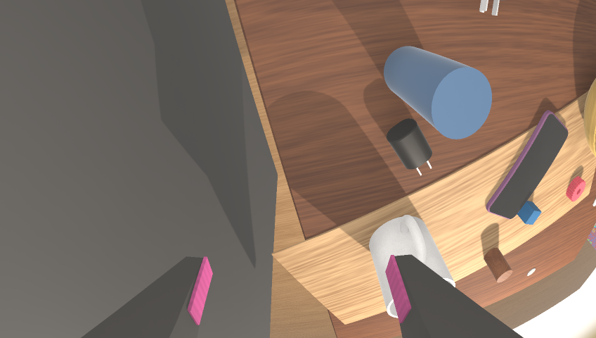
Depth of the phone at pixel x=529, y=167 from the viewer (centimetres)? approx. 26.1 cm
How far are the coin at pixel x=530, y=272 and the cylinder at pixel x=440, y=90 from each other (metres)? approx. 0.612 m
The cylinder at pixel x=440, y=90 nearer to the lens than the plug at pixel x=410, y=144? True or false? true
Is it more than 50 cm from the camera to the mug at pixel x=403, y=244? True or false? false
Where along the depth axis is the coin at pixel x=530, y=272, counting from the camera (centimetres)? approx. 42.7 cm
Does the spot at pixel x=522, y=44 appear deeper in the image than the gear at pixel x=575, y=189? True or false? false
